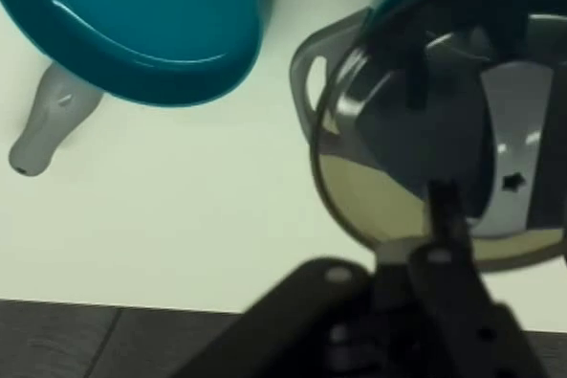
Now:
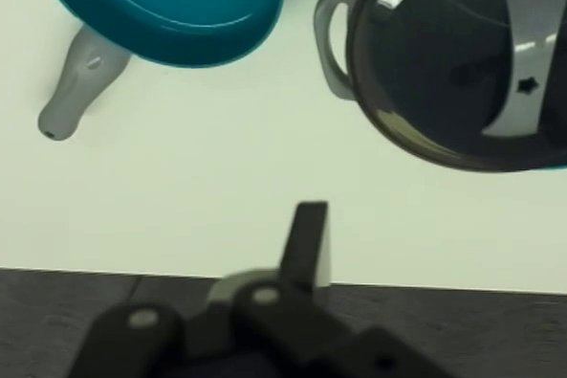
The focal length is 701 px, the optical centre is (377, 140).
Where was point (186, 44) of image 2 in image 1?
[161, 82]
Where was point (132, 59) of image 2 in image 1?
[104, 97]
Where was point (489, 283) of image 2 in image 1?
hidden
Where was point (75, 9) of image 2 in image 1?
[43, 45]
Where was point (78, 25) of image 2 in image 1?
[48, 62]
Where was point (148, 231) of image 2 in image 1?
[127, 265]
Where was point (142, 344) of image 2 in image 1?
on the gripper
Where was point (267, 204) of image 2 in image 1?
[249, 241]
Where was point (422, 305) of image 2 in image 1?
hidden
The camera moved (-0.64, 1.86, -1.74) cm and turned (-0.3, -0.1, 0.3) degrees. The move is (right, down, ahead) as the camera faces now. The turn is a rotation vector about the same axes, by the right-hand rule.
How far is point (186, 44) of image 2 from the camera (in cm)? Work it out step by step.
Match in image 1: (161, 82)
Lens distortion: small
With the camera's turn undone = (161, 82) rotated by (0.3, 0.1, -0.3) degrees = (162, 79)
Disparity in y = 79 - 44 = 35 px
Pixels from centre = 79 - 140 = -61 px
Depth = (focal length × move down - pixels from centre × move ahead) / disparity = (701 × 1.86 - (-61) × (-1.74)) / 35 = (1303.86 - 106.14) / 35 = 1197.72 / 35 = 34.2 cm
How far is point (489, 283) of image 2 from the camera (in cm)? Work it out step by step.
Match in image 1: hidden, so can't triangulate
Depth by eye ≈ 45.2 cm
